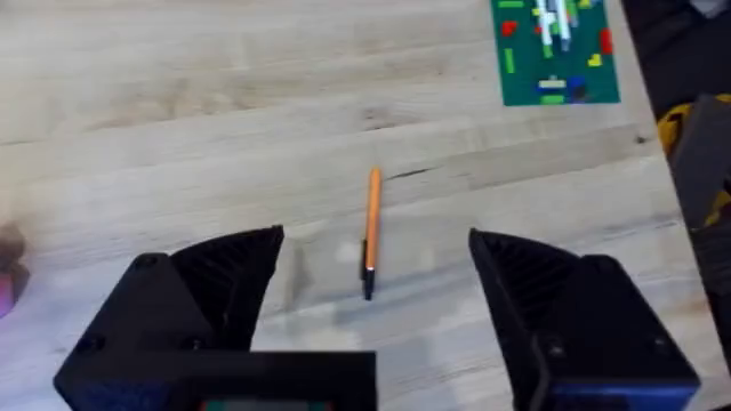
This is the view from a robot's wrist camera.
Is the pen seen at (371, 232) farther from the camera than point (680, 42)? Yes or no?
no
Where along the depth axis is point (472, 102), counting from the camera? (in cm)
Roughly 50.8 centimetres from the viewpoint.
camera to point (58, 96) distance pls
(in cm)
Around 43.5 centimetres.
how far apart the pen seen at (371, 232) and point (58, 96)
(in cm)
Just about 35.7 centimetres.
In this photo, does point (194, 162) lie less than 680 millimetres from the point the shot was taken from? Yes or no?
yes
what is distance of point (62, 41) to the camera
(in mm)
It's 444 millimetres away.
